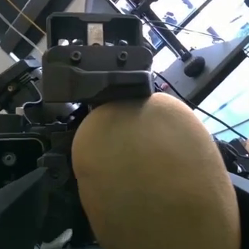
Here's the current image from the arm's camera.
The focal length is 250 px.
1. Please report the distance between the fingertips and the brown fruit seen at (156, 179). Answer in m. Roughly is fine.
About 0.04 m
